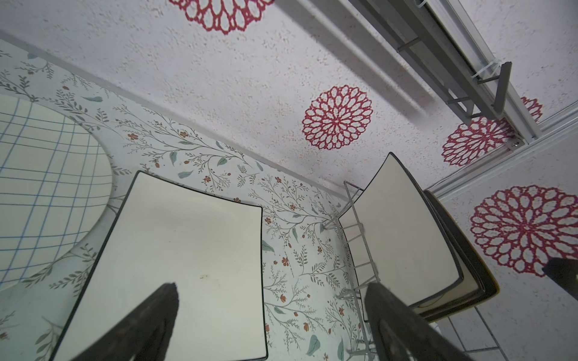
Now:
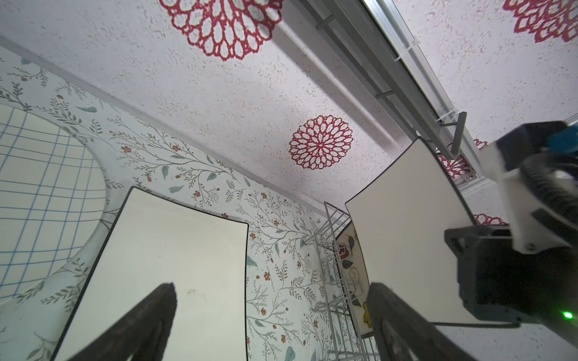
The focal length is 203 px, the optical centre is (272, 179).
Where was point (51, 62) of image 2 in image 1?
[57, 56]
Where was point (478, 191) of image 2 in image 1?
[527, 160]
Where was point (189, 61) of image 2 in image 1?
[190, 39]
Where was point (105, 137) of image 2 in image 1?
[112, 125]
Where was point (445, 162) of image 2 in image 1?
[484, 129]
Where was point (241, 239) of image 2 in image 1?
[255, 223]
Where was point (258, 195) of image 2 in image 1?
[272, 180]
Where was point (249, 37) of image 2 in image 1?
[250, 3]
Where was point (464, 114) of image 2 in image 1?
[509, 64]
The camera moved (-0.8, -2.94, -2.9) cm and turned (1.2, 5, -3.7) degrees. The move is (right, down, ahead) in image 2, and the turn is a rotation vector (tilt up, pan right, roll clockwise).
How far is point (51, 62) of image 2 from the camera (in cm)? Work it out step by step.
Same point in image 1: (57, 56)
Lens distortion: small, but non-square pixels can throw off triangulation
Depth ≈ 37.1 cm
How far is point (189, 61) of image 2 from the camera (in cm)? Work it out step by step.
Same point in image 1: (190, 39)
Lens distortion: small, but non-square pixels can throw off triangulation
Depth ≈ 39.5 cm
